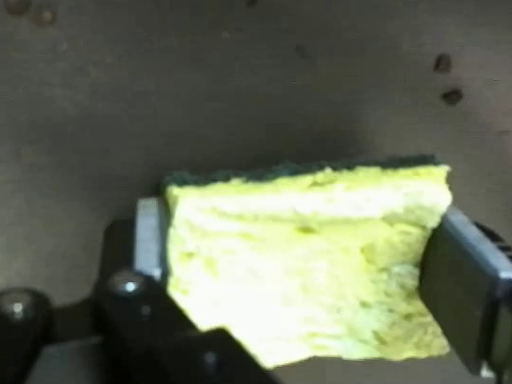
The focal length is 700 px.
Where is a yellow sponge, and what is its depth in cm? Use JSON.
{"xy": [302, 270], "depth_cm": 15.6}
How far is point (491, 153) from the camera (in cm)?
17.8
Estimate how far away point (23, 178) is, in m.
0.17
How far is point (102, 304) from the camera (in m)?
0.12
